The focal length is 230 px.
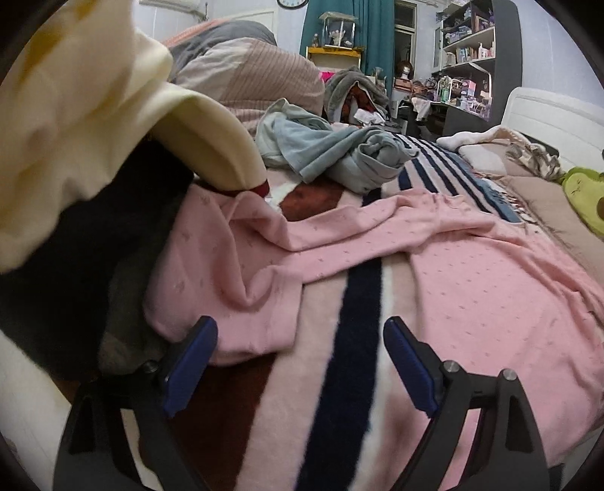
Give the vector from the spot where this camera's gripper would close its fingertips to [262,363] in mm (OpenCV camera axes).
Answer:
(-24, 36, 7)

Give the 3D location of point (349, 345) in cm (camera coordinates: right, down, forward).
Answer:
(3.4, 6.3, 15.1)

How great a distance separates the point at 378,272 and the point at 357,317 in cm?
6.1

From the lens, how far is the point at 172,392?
6.0 centimetres

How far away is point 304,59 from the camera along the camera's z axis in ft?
1.614

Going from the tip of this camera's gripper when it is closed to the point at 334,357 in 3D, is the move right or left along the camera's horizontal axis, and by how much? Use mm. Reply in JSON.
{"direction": "right", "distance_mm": 23}

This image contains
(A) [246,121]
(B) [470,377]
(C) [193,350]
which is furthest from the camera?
(A) [246,121]

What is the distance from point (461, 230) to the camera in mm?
279

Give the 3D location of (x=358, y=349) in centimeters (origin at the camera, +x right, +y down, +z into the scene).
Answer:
(4.1, 6.6, 14.8)

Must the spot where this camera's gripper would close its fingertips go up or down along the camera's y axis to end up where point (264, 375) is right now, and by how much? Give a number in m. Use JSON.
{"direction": "down", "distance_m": 0.041}

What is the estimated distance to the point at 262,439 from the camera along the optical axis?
101 millimetres

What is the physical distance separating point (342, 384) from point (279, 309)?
69 millimetres

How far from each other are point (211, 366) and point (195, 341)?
2.33 inches

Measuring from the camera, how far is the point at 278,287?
0.176 metres

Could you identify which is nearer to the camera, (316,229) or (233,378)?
(233,378)

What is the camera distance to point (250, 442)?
99 mm

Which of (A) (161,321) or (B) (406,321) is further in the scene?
(B) (406,321)

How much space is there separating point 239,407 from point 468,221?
338mm

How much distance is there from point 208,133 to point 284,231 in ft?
0.384

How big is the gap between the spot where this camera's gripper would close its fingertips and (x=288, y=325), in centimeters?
2.7

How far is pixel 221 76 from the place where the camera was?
0.400m

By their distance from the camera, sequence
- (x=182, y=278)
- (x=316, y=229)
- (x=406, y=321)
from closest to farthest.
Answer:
(x=182, y=278) → (x=406, y=321) → (x=316, y=229)

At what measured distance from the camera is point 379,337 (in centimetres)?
15.6

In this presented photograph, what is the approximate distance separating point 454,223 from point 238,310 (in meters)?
0.281

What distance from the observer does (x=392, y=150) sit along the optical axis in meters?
0.303

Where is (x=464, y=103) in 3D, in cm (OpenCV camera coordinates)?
(108.0, -99.7, 98.3)

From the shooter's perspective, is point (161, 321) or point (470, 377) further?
point (161, 321)
